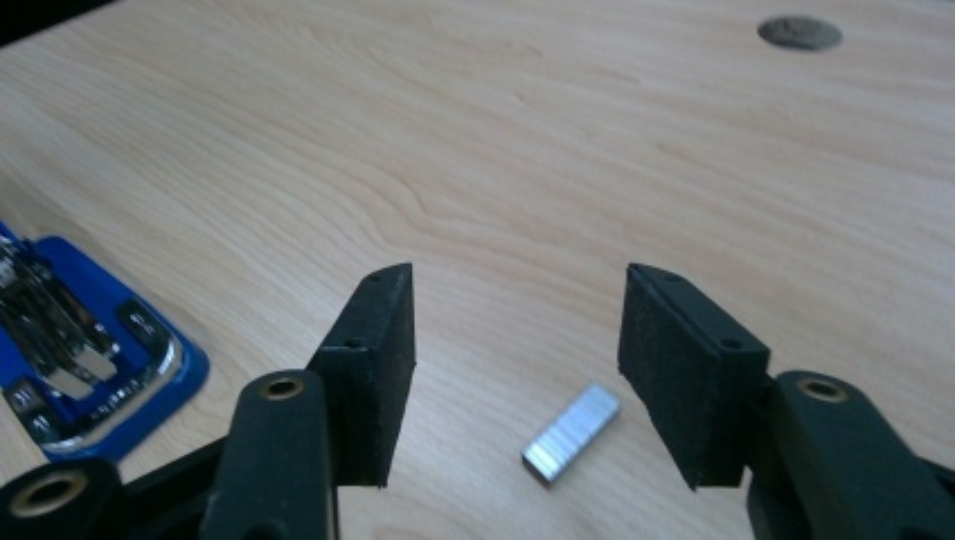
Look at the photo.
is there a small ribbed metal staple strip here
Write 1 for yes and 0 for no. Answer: 1
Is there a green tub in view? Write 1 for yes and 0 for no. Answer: 0
